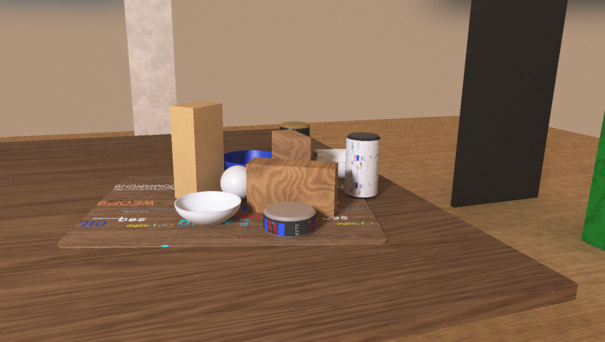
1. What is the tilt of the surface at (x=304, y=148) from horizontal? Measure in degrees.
90
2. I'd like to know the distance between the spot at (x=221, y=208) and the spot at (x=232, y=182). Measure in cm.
5.9
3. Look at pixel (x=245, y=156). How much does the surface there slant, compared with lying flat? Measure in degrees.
76
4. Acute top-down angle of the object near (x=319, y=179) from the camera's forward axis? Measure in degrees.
80
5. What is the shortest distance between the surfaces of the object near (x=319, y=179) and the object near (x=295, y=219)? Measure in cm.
2.1
